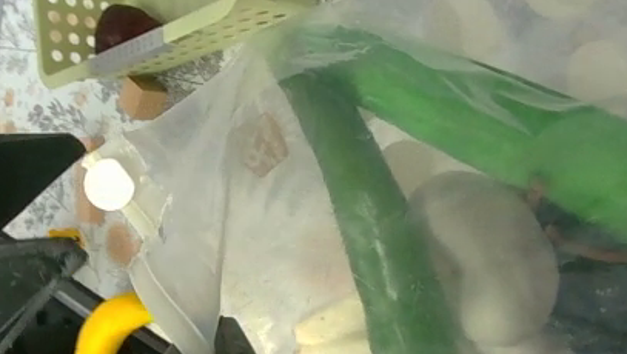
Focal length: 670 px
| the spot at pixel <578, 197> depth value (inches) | 11.1 |
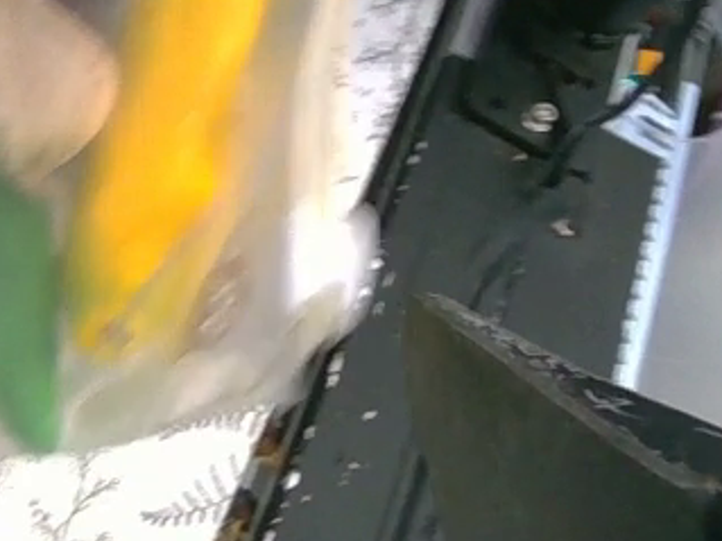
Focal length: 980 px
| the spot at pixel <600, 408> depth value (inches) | 4.2 |
